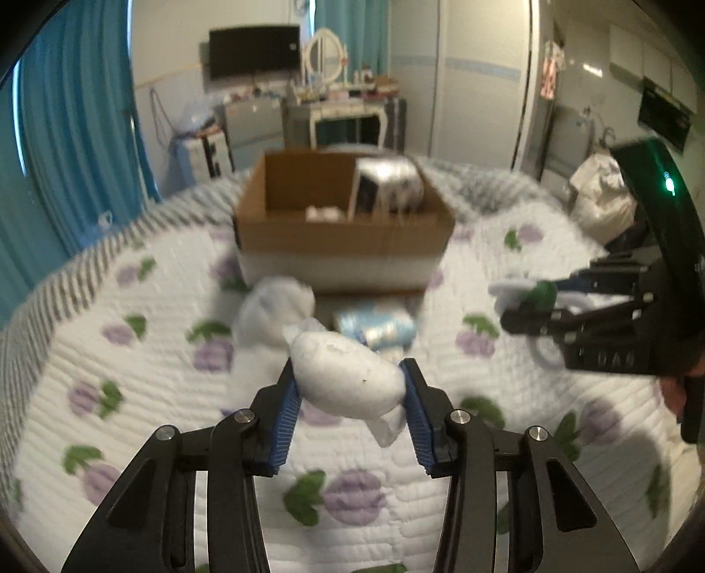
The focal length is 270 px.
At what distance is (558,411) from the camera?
18.4 centimetres

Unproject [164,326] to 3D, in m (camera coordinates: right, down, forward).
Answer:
(-0.214, 0.035, 0.259)

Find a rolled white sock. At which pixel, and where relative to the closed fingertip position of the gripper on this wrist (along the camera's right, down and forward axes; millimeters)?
(348, 379), offset (0, -4, -33)

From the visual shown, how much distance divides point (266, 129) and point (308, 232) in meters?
1.760

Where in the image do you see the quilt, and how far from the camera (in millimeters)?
[132, 397], 189 millimeters

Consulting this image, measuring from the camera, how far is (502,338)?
0.275 m

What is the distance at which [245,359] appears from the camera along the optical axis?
20.9cm

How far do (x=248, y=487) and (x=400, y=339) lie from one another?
0.717ft

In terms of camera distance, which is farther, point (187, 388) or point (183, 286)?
point (183, 286)

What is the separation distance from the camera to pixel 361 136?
7.517 feet

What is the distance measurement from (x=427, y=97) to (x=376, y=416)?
8.900ft

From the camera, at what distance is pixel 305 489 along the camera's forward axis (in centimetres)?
16.1

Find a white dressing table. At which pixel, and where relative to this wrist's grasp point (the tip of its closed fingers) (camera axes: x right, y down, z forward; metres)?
(339, 110), offset (-0.075, -1.423, 1.562)

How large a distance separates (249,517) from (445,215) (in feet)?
0.963

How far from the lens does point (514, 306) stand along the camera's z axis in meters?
0.160

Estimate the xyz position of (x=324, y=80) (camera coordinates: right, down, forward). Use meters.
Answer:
(-0.212, -1.821, 1.760)

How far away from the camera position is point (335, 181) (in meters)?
0.380

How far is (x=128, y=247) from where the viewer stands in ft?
1.079

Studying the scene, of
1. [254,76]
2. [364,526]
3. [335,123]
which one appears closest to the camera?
[364,526]

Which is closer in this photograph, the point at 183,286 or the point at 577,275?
the point at 577,275
